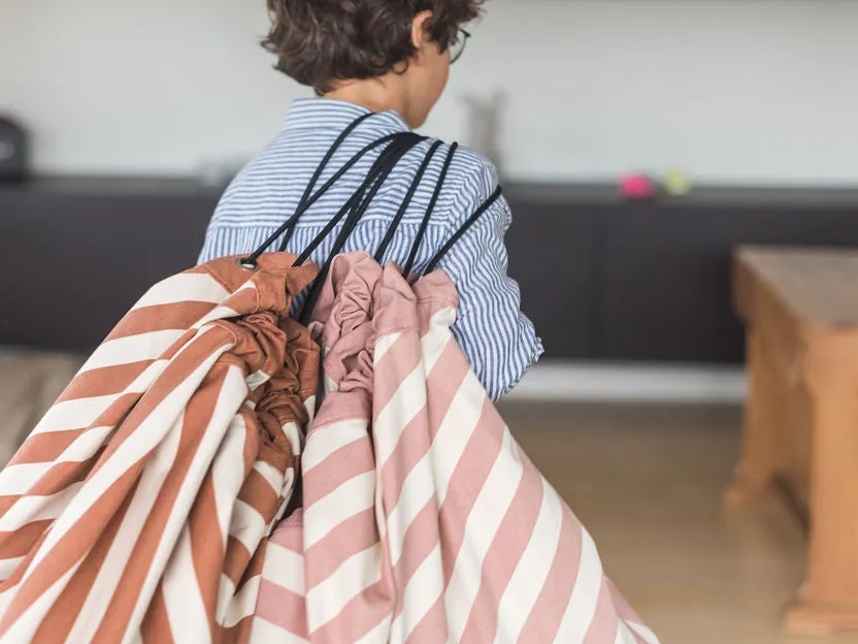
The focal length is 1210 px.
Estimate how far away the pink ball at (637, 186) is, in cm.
360.9
